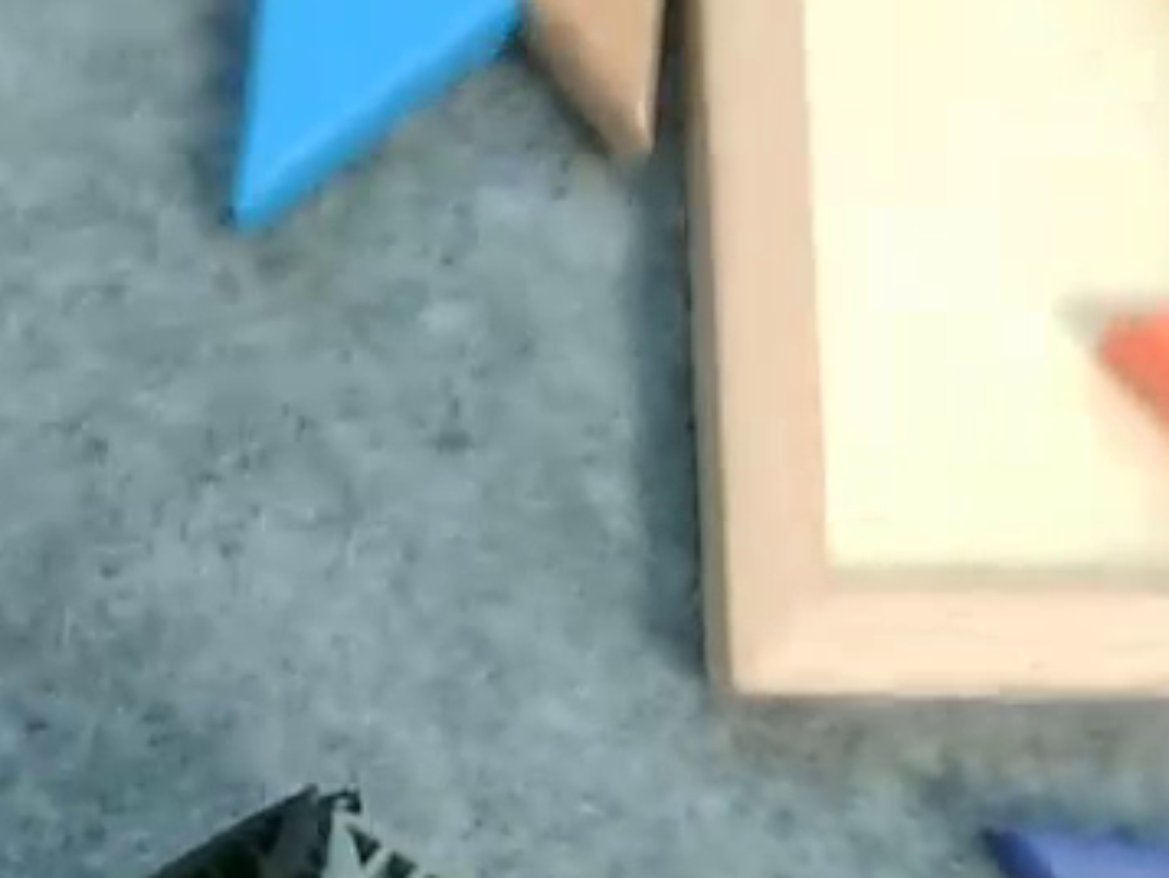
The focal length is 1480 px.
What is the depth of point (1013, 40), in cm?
14.6
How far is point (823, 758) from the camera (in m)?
0.143
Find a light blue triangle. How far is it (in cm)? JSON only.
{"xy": [381, 4], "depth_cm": 13.8}
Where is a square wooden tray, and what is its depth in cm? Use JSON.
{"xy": [983, 135], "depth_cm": 14.6}
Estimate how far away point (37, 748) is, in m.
0.141
